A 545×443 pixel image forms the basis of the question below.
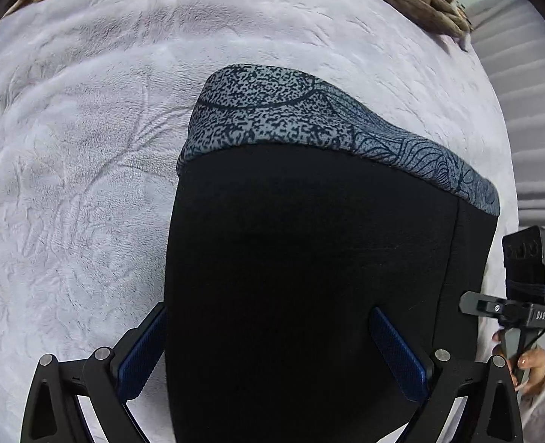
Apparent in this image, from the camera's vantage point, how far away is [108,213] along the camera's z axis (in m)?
0.095

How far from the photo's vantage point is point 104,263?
9.3 cm

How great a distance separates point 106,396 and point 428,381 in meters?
0.096

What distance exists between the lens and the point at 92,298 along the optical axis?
0.088m

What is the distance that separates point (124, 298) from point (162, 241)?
0.036 metres

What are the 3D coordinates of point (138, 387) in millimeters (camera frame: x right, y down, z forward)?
(-49, 60, 59)

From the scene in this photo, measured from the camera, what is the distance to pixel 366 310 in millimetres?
97

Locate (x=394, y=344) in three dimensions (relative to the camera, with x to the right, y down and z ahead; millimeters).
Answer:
(50, 49, 76)

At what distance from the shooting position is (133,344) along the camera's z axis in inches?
2.69

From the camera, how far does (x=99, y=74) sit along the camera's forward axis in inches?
3.62

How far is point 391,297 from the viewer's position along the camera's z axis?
0.332 feet

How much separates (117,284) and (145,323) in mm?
29

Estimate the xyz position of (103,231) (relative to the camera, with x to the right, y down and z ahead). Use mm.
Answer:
(-83, 3, 93)

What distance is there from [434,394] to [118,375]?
98 millimetres

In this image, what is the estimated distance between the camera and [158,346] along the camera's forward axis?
3.29 inches

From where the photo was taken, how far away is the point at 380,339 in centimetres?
8.8
